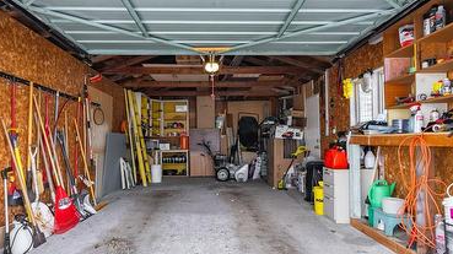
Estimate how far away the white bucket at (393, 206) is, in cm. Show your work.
Endpoints: (381, 206), (404, 206)
Physical size ≈ 24.4 cm
Apparent size = 404 - 381 = 23 px
Focal length ≈ 280 px
Depth = focal length * physical size / apparent size = 280 * 24.4 / 23 = 297.0 cm
